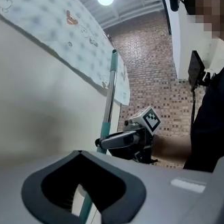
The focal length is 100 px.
From the viewpoint of this photo, the mop at (110, 96) is 1 foot away.
The image puts the spot at (167, 127) at a depth of 7 feet.
The spot at (148, 33) has a depth from the camera of 9 feet.
In camera coordinates, the spot at (50, 104) has a depth of 1 foot.
From the viewpoint of this photo, the spot at (78, 13) is 1 foot away.
The estimated depth of the spot at (147, 28) from the camera is 9 feet.
Of the spot at (116, 11) and the spot at (8, 163), the one sitting further away is the spot at (116, 11).
The straight-line distance between the spot at (116, 11) and the mop at (110, 96) is 16 feet.
